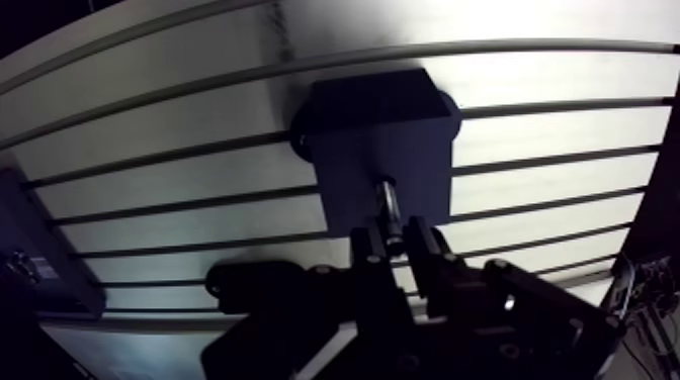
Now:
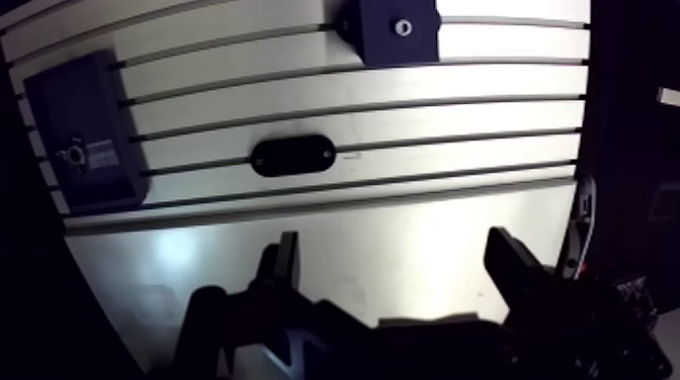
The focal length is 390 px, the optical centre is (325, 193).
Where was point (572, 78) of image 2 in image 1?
[634, 171]
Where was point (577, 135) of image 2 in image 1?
[625, 229]
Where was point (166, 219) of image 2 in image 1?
[134, 322]
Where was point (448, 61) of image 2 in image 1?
[466, 167]
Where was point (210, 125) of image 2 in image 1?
[153, 247]
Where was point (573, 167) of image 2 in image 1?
[613, 260]
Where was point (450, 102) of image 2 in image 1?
[465, 216]
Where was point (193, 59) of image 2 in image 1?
[109, 182]
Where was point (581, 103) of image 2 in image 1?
[639, 196]
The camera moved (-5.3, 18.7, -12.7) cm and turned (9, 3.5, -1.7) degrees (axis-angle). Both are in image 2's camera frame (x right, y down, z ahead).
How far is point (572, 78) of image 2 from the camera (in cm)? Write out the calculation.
In image 1: (634, 171)
Lens distortion: too large to triangulate
Depth ≈ 42.7 cm
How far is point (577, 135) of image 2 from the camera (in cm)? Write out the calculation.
In image 1: (625, 229)
Lens distortion: too large to triangulate
Depth ≈ 46.9 cm
